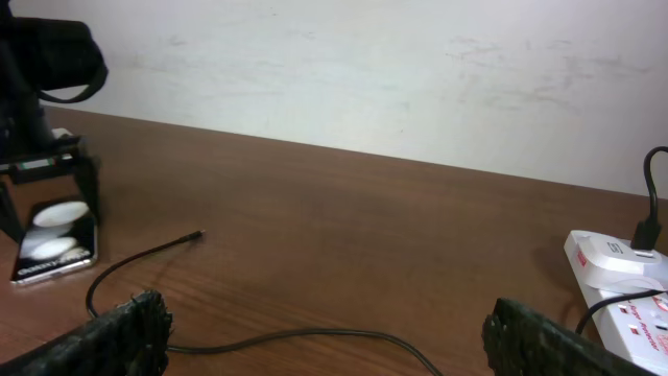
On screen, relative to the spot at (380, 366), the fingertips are higher.
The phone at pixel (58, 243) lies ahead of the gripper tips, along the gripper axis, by 23.5 centimeters.
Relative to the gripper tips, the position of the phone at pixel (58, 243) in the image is higher.
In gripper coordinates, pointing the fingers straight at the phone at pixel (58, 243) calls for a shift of 30.1 centimeters to the left and 13.9 centimeters down.
